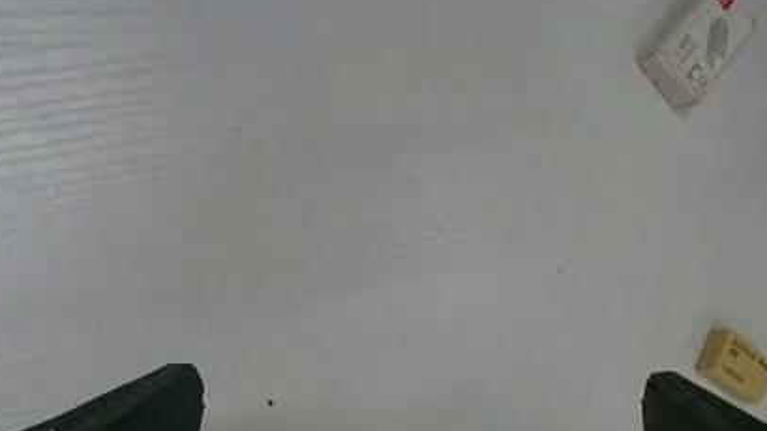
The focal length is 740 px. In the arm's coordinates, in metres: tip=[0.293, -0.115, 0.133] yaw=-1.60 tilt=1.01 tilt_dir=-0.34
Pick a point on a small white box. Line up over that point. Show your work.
Small white box: pixel (696, 49)
Going straight down, the gripper lands at: (285, 364)
Offset right in the picture: about 0.168 m
Offset up in the picture: about 0.133 m
Picture right, in the arm's axes = (cos(yaw), sin(yaw)) = (cos(-1.60), sin(-1.60)) = (-0.029, -1.000)
Picture up, in the arm's axes = (-sin(yaw), cos(yaw)) = (1.000, -0.029)
Move = offset right * picture right + offset up * picture up = 0.168 * (-0.029, -1.000) + 0.133 * (1.000, -0.029) = (0.128, -0.172) m
Goal = tip + move = (0.293, -0.115) + (0.128, -0.172) = (0.421, -0.287) m
Distance to move = sqrt(0.128^2 + (-0.172)^2) = 0.214 m
Already lined up (within 0.02 m)? 0.214 >= 0.02, so no
